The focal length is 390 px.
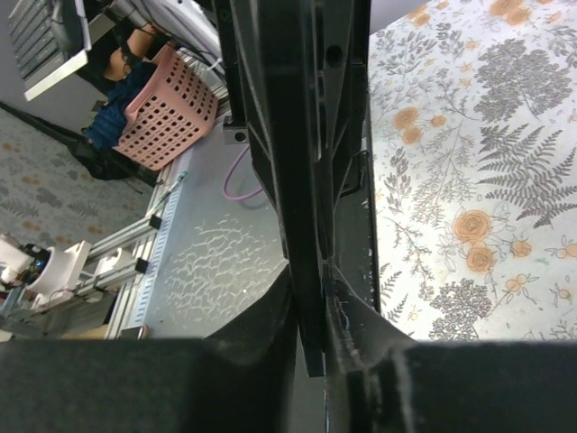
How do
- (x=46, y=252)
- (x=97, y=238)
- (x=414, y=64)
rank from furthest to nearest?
(x=97, y=238) → (x=46, y=252) → (x=414, y=64)

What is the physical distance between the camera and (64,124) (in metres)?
2.247

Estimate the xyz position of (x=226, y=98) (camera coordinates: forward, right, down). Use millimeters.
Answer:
(1008, -155, -299)

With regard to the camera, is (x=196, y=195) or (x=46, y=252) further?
(x=46, y=252)

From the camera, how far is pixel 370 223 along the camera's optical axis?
50.4cm

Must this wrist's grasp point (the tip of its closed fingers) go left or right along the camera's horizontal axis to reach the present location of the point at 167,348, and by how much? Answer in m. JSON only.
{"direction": "left", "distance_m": 0.020}

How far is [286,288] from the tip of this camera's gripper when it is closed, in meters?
0.039

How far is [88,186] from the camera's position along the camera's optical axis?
225.2 centimetres

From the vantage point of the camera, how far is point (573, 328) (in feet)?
1.011

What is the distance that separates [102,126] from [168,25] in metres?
0.262

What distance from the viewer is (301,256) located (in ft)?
0.310

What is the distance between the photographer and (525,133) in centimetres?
42.5

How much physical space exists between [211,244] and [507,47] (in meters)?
0.554

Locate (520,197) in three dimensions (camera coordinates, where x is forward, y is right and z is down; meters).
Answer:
(0.394, 0.245, -0.021)

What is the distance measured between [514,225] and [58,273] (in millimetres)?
984

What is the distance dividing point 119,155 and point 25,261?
1522 millimetres

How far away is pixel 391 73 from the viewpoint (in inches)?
24.93

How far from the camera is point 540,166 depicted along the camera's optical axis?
0.395 meters

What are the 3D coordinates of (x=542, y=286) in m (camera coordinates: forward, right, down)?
(0.340, 0.233, 0.064)

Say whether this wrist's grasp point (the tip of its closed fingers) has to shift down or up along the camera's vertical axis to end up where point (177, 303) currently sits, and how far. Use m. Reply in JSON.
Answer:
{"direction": "down", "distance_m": 0.131}

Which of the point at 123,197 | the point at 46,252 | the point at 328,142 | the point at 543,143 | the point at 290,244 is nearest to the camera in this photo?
the point at 290,244

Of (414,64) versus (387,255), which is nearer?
(387,255)

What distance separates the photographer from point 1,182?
1934mm

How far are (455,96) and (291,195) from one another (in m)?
0.521

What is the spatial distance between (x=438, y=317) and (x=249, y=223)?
370 millimetres

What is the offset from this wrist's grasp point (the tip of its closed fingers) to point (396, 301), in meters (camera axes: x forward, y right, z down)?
(0.277, 0.111, 0.075)

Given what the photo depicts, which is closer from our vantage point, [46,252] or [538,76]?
[538,76]
